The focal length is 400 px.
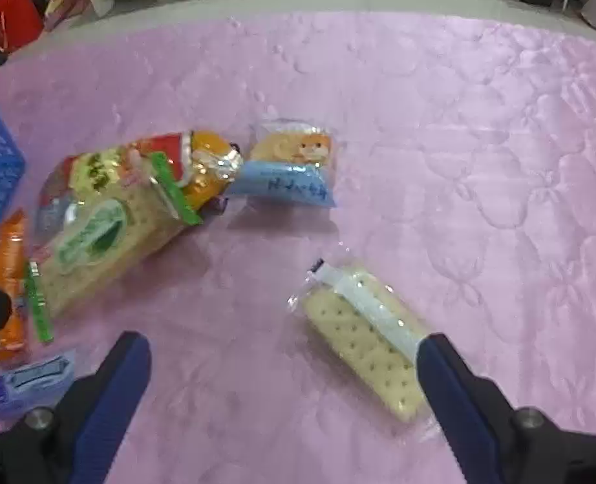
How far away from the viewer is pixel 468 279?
0.21 meters

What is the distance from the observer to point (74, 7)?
59.72 inches

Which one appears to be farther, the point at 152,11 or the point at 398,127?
the point at 152,11

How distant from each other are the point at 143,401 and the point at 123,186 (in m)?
0.14

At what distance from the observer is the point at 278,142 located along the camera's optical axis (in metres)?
0.25

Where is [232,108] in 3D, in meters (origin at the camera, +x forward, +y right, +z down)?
(0.304, -0.053, -0.108)

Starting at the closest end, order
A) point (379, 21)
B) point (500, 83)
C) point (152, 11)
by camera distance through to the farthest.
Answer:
point (500, 83)
point (379, 21)
point (152, 11)

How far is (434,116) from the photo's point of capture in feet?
0.91

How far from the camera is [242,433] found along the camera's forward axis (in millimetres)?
181

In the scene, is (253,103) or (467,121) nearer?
(467,121)

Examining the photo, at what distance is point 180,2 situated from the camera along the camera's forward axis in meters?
1.32

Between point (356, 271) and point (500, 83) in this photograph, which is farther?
point (500, 83)

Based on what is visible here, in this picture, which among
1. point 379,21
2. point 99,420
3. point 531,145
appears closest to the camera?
point 99,420

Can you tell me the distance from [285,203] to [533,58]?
290 mm

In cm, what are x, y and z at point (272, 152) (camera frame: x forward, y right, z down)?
(24.3, -1.6, -5.6)

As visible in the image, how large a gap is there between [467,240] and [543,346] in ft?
0.26

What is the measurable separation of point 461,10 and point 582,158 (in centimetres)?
119.1

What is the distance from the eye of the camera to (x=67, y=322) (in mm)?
220

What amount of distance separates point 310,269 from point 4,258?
0.681 feet

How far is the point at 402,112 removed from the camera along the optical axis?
28.1 centimetres

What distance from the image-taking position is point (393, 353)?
0.18 meters

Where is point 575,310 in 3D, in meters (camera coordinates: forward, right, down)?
(0.189, 0.164, 0.041)

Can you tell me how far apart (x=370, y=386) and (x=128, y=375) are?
119 millimetres
